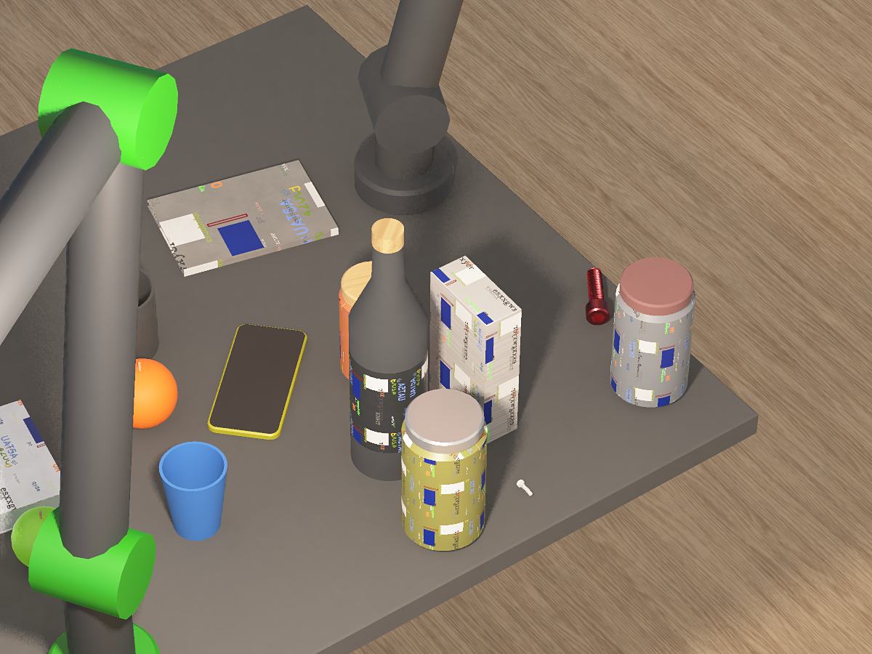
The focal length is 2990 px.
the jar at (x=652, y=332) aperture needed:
0.08 meters.
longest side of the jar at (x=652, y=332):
0.15 meters.
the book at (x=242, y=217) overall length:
0.18 meters.
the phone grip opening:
0.08 meters.
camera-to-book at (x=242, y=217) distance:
3.21 meters.
